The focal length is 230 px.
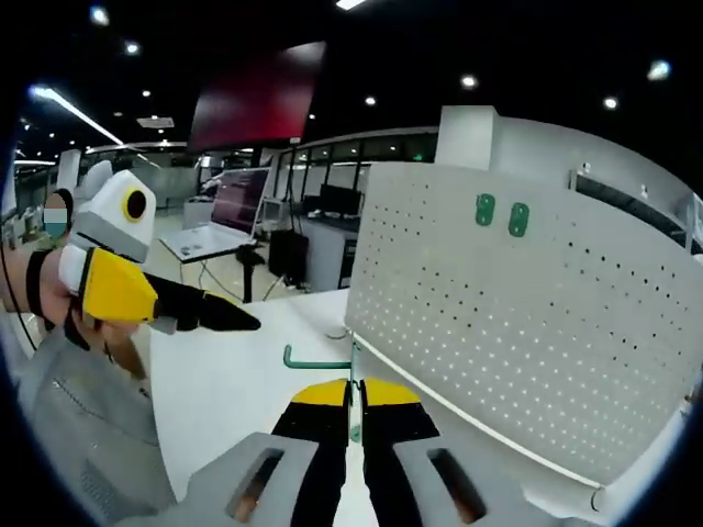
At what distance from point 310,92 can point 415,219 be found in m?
0.442

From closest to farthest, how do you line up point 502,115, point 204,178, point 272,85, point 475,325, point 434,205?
point 475,325, point 434,205, point 272,85, point 502,115, point 204,178

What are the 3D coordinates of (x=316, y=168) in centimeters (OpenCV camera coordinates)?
(-93.1, -249.4, 518.3)

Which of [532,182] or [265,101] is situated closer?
[532,182]

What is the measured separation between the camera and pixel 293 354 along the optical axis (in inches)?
16.29

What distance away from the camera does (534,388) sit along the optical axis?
0.722ft

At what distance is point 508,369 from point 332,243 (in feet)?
7.295

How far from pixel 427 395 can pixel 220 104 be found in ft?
3.353

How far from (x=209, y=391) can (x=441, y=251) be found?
0.419m

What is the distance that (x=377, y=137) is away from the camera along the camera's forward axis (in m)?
4.024

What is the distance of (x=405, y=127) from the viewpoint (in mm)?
3440

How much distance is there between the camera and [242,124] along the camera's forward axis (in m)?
0.539

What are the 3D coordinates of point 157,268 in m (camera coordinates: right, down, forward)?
(-2.570, -0.040, 2.208)

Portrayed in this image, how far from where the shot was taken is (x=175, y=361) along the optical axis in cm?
29.3

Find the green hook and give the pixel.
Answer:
(319,365)

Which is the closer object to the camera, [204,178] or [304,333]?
[304,333]

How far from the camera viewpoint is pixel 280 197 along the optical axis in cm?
583.0

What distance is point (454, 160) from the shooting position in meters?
2.325
